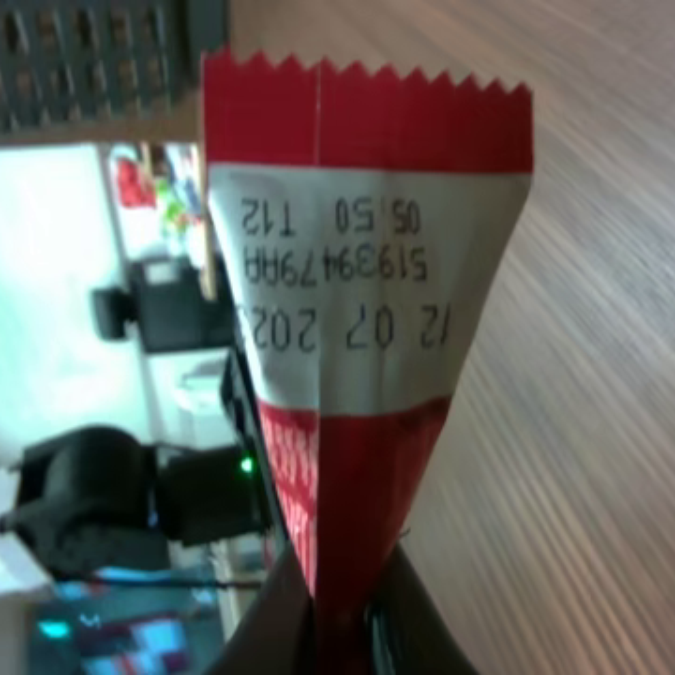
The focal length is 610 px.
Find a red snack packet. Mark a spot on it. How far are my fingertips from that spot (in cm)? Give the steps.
Where the fingertips would meet: at (343, 559), depth ≈ 9.5 cm
Red snack packet: at (374, 162), depth ≈ 6.2 cm
Forward = object depth - fingertip depth = 6.2 - 9.5 = -3.3 cm
Right of the fingertips ≈ 0.3 cm
Down from the fingertips ≈ -5.3 cm
Distance = sqrt(forward^2 + right^2 + down^2) = sqrt((-3.3)^2 + 0.3^2 + (-5.3)^2) = 6.3 cm
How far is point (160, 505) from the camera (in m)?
0.36
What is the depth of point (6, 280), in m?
2.58
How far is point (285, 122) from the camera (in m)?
0.06
